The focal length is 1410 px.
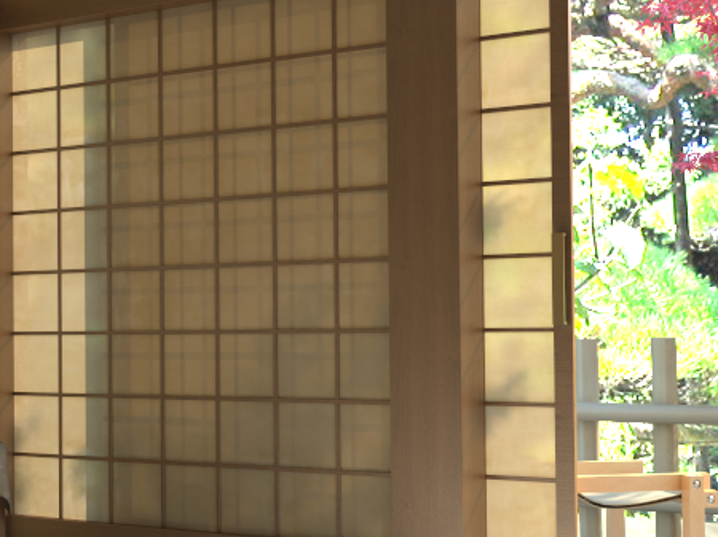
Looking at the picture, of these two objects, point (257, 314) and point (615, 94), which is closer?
point (257, 314)

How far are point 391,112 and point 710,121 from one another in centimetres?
620

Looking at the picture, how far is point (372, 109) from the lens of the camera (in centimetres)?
501

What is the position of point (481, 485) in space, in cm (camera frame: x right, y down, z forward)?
(41, 73, 484)

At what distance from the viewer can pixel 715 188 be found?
34.5ft

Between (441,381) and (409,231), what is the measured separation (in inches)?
20.3

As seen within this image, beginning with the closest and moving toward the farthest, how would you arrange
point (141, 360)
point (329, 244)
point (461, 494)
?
point (461, 494)
point (329, 244)
point (141, 360)

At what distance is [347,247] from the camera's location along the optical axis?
16.5 ft

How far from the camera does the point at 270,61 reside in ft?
17.1

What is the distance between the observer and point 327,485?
5.04m

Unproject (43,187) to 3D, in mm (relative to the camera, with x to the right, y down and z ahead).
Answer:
(-1287, -335, 5702)

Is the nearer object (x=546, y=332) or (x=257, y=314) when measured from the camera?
(x=546, y=332)

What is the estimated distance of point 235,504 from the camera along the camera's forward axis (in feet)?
17.1

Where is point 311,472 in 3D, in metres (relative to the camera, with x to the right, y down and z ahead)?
(-0.17, 0.73, 5.07)

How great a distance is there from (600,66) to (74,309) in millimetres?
6111

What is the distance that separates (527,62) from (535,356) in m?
0.99

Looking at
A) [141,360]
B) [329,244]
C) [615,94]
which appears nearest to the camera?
[329,244]

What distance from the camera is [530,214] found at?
4842 mm

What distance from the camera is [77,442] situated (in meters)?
5.58

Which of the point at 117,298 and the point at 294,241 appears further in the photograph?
the point at 117,298

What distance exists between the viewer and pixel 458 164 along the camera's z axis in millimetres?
4750

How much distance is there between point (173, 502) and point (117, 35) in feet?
6.06

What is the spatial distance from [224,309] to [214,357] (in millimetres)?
185
